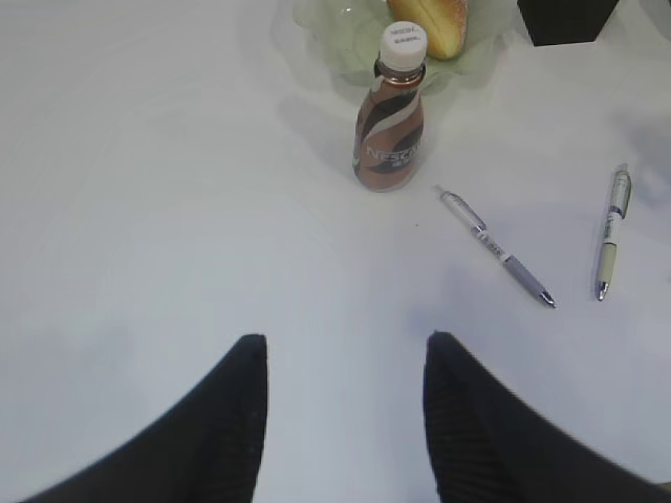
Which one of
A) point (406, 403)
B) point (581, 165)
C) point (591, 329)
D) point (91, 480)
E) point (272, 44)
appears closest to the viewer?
point (91, 480)

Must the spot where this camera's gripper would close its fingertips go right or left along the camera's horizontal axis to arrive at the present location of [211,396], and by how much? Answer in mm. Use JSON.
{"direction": "left", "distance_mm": 24}

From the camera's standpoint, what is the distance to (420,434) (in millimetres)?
392

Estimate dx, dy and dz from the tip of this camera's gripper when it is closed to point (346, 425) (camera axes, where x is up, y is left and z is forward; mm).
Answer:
(-114, -5, 273)

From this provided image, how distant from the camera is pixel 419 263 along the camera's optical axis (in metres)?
0.45

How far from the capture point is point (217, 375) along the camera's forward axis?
96 mm

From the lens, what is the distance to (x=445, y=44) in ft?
1.69

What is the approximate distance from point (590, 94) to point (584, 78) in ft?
0.07

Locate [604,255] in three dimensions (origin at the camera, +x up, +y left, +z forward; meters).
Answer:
(-0.018, -0.232, 0.450)

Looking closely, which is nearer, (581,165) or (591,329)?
(591,329)

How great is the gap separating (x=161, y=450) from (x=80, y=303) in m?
0.41

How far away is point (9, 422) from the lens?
0.39 meters

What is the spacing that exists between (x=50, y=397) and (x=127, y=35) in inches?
15.01

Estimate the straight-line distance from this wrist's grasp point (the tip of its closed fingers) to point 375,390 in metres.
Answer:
0.30

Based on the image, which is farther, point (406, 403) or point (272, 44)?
point (272, 44)

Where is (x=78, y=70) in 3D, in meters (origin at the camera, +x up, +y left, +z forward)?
(0.172, 0.270, 0.544)

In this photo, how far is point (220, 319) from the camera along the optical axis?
0.43m

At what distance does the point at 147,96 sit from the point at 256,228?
0.631 feet

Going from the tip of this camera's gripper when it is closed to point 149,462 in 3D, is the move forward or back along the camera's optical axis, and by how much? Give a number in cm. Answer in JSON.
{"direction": "back", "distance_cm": 5.1}

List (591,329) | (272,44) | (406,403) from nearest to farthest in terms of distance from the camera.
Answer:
(406,403) < (591,329) < (272,44)

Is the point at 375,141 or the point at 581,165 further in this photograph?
the point at 581,165

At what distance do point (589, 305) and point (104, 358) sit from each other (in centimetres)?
40.1

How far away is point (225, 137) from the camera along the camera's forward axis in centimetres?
50.9

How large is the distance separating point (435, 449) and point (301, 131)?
434 mm

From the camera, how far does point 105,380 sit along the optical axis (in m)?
0.41

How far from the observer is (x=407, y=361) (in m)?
0.41

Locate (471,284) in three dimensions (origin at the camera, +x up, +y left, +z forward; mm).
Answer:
(-43, -116, 445)
